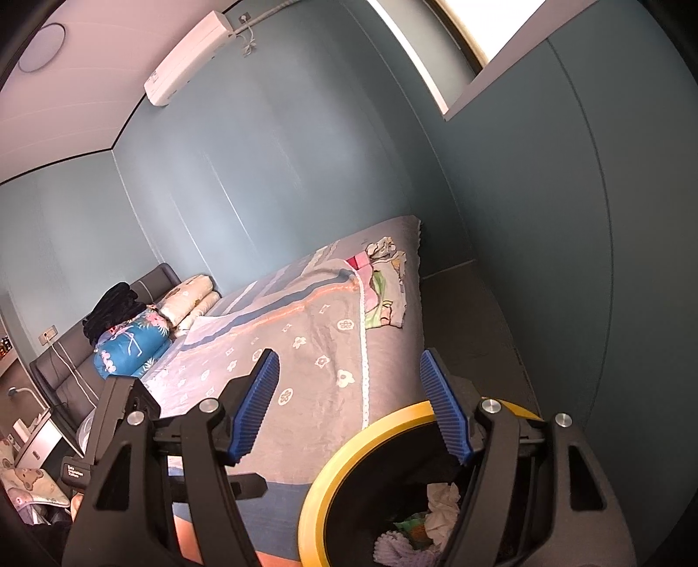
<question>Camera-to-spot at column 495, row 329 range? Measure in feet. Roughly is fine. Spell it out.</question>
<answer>three feet</answer>
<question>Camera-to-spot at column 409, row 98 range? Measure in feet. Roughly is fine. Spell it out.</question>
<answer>four feet</answer>
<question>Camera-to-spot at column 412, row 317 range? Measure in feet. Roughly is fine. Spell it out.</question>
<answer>two feet</answer>
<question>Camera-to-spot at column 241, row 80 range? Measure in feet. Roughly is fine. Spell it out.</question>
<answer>five feet</answer>
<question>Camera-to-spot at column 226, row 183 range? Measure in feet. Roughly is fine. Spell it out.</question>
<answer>six feet</answer>
